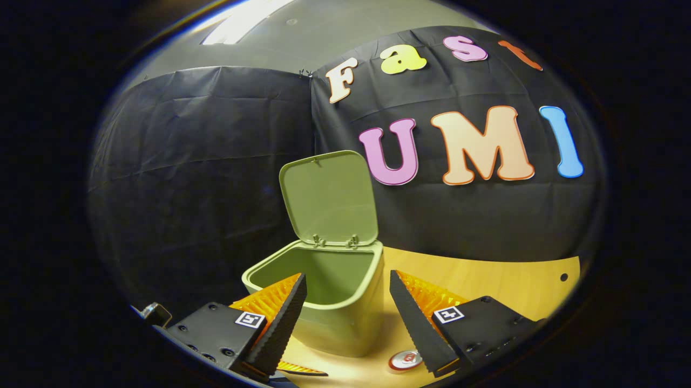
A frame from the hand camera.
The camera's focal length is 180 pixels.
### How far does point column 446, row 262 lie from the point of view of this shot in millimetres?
604 mm

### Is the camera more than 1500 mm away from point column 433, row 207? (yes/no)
no

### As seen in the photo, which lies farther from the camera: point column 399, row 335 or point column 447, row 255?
point column 447, row 255

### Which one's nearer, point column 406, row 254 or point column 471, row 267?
point column 471, row 267

